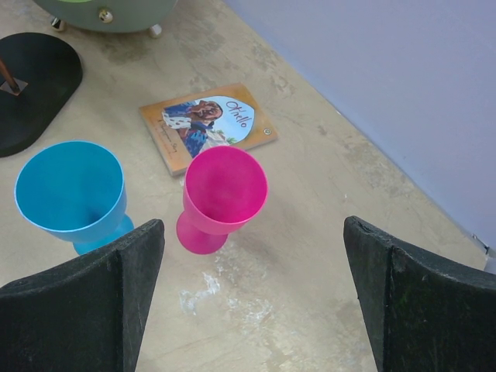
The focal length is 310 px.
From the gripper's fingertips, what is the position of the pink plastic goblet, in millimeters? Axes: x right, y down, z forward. (-30, -21, 213)
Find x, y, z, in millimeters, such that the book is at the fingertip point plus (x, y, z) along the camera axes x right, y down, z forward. (-101, -123, 346)
